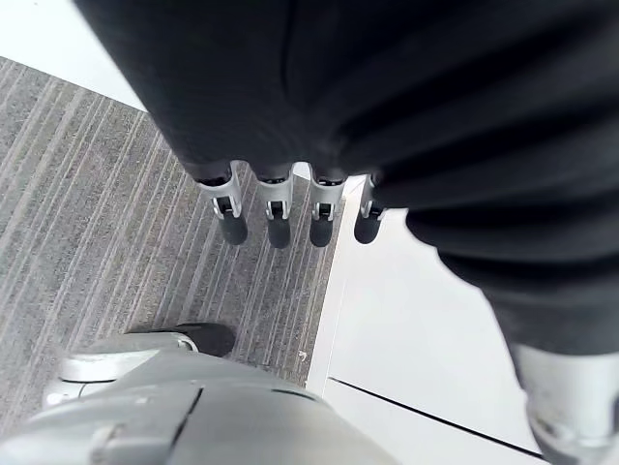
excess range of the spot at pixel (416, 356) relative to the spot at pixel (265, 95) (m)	0.253
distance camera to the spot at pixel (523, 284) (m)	0.073
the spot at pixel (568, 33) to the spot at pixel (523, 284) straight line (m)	0.053
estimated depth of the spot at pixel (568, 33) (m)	0.042
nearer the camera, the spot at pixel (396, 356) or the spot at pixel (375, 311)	spot at pixel (396, 356)
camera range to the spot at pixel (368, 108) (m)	0.063
